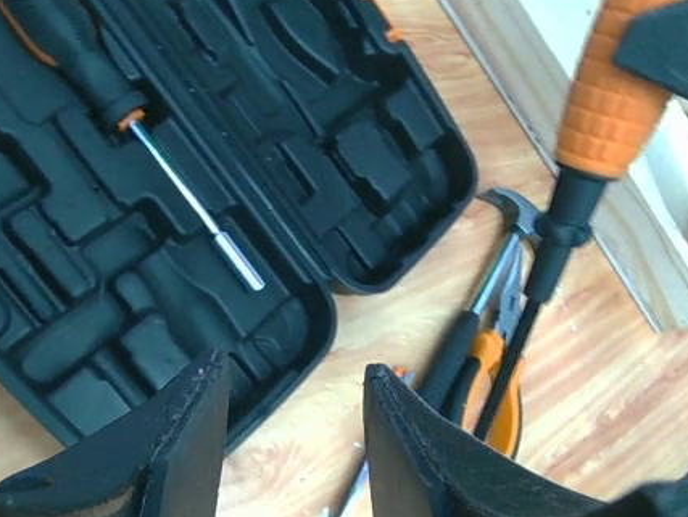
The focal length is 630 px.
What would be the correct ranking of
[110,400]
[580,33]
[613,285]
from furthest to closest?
[580,33]
[613,285]
[110,400]

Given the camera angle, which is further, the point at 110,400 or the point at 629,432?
the point at 629,432

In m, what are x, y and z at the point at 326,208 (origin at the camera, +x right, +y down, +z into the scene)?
(-0.010, -0.027, 0.344)

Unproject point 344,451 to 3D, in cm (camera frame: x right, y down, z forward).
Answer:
(0.0, 10.6, 34.1)

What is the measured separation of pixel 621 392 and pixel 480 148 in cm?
21.4

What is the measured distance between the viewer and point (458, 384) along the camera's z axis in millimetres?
380

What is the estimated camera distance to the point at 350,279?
1.094 feet

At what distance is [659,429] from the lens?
505 mm

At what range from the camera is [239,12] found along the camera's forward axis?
35.9 centimetres

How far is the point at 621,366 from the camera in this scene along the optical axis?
49.6 centimetres

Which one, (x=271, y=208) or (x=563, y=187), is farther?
(x=271, y=208)

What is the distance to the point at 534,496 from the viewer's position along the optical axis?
0.071m

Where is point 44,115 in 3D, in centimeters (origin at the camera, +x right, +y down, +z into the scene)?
(-13.5, -6.5, 27.7)

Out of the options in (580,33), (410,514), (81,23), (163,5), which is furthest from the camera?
(580,33)

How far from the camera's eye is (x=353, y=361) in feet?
1.179

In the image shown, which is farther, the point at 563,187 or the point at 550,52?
the point at 550,52

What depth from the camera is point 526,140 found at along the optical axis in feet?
1.650

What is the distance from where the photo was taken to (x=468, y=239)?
438 millimetres

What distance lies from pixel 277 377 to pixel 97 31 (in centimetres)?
18.8

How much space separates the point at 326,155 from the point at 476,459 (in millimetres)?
294

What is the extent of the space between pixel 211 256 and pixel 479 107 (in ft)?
0.864

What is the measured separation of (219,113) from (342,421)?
0.176 m

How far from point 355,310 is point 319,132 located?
0.106 meters
